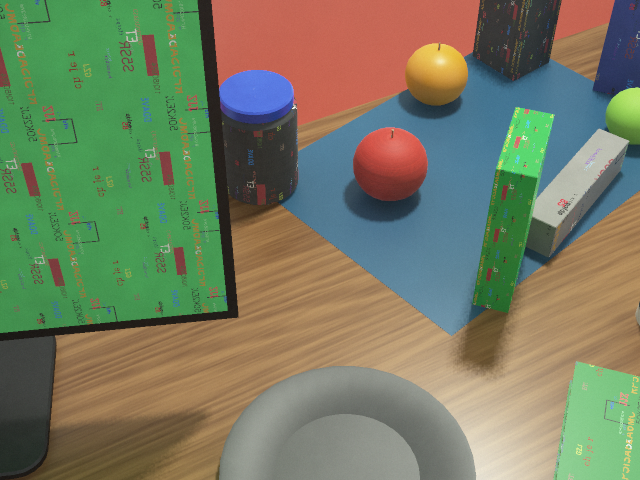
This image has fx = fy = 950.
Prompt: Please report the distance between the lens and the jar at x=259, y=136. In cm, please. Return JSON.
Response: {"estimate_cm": 99.3}

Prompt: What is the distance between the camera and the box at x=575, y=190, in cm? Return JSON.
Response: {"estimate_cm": 102.1}

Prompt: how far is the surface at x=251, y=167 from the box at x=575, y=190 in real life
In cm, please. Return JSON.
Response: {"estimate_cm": 35.0}

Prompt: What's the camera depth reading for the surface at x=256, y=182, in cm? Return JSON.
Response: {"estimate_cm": 103.7}

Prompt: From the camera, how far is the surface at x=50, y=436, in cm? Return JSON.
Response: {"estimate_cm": 85.1}

